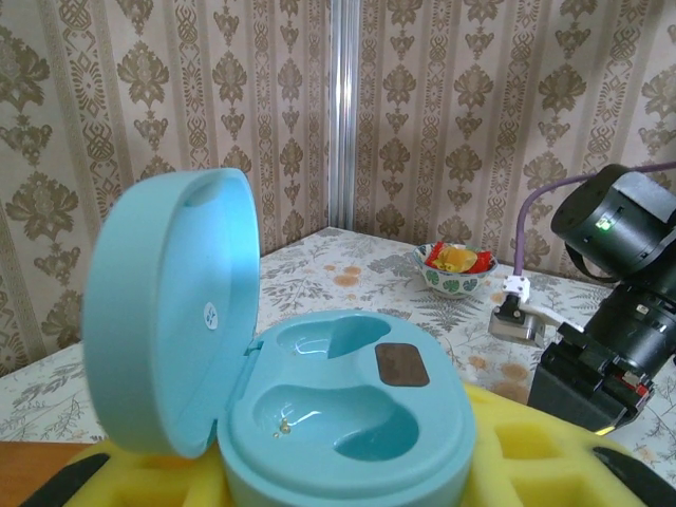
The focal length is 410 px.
[request] What's the depth to point (x=410, y=405)?
a: 6.3 cm
b: 12.4 cm
c: 24.4 cm
[reply] a: 6.3 cm
[request] Please give distance of point (x=194, y=94) from point (x=573, y=147).
a: 88.0 cm
b: 58.9 cm
c: 131.4 cm
d: 39.5 cm
[reply] b: 58.9 cm
[request] Point (x=573, y=147) vs point (x=194, y=94), which is nearer the lens?
a: point (x=573, y=147)
b: point (x=194, y=94)
[reply] b: point (x=194, y=94)
[request] I want the one farther from the camera, point (x=571, y=76) or point (x=437, y=457).
a: point (x=571, y=76)
b: point (x=437, y=457)
[reply] a: point (x=571, y=76)
[request] the depth at point (x=547, y=438)?
a: 1.1 cm
b: 3.6 cm
c: 6.6 cm
d: 2.0 cm
[reply] c: 6.6 cm
[request] So how far is point (x=437, y=457) from point (x=410, y=405)?
[reply] 1.1 cm
[request] distance camera point (x=241, y=372)
a: 4.1 cm
b: 7.6 cm
c: 14.4 cm
d: 2.2 cm
[reply] b: 7.6 cm
